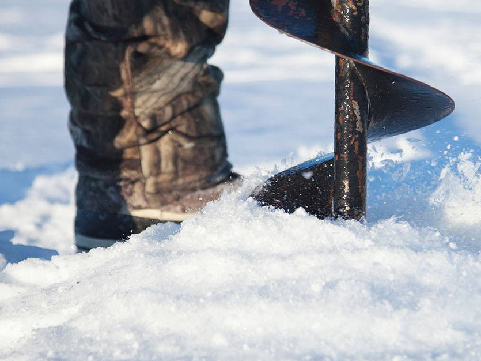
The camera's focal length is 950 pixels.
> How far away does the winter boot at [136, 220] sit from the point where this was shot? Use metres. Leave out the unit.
1.174
